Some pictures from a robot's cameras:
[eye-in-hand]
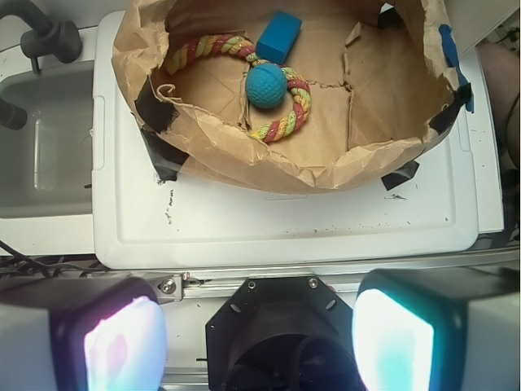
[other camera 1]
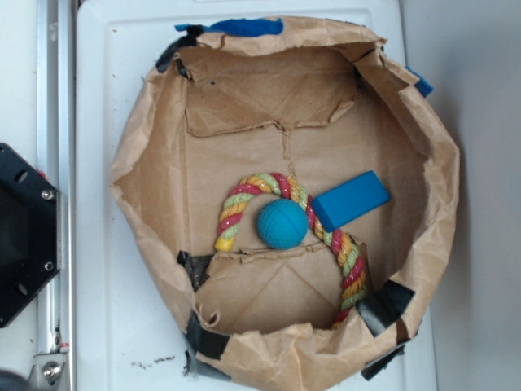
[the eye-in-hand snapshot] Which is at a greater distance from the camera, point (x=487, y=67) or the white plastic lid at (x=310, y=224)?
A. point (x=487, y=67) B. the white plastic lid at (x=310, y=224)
A
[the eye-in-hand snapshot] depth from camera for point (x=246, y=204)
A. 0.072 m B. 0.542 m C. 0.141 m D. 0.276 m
D
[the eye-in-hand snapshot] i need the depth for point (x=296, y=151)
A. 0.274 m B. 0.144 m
A
